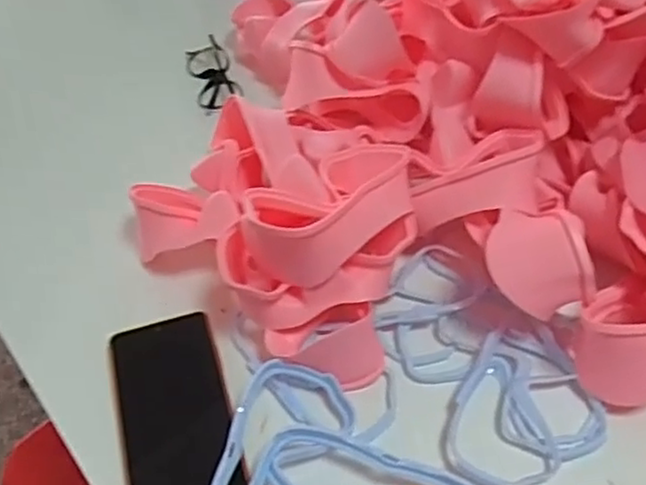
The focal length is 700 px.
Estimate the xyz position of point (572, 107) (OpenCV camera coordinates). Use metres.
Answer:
(0.217, -0.118, 0.618)

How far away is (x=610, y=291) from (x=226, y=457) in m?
0.293

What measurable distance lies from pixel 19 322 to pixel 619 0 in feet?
1.735

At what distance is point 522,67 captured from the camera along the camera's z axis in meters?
0.545

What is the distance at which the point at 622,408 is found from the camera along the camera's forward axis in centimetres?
47.6

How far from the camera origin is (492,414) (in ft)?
1.582

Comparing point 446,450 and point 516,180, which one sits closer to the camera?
point 446,450

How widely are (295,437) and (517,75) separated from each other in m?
0.319

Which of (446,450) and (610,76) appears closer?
(446,450)

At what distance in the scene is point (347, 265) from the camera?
496mm

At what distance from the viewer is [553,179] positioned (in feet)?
2.081

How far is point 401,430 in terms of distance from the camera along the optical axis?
481 mm

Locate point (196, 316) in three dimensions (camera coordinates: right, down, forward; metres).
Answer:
(-0.098, 0.058, 0.543)

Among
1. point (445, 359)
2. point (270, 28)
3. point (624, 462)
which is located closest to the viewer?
point (624, 462)

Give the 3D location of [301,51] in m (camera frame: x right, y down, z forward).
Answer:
(-0.020, -0.170, 0.629)

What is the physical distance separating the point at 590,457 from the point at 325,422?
172 millimetres

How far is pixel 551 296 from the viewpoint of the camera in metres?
0.472

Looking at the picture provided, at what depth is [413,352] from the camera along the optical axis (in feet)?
1.704

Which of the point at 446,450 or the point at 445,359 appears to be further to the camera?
the point at 445,359

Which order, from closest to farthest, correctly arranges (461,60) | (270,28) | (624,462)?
(624,462) → (461,60) → (270,28)

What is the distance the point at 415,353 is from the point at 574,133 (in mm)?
253

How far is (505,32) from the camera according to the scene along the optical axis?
0.559m

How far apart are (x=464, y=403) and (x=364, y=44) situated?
30.7 cm
